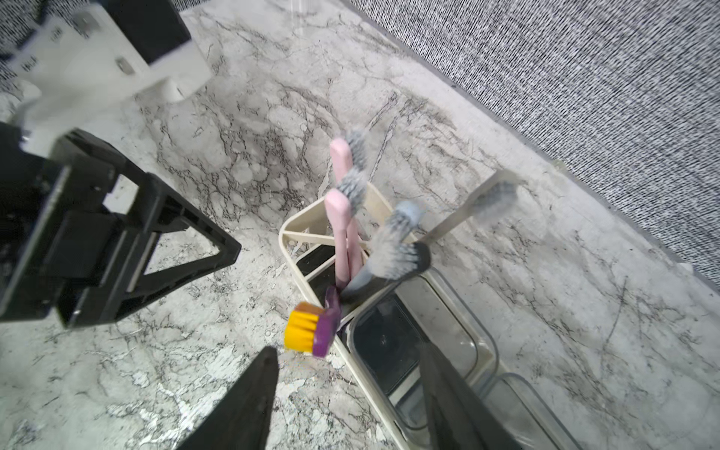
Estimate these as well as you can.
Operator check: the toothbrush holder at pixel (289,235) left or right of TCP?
left

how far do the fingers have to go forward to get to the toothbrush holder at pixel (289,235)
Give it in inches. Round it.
3 inches

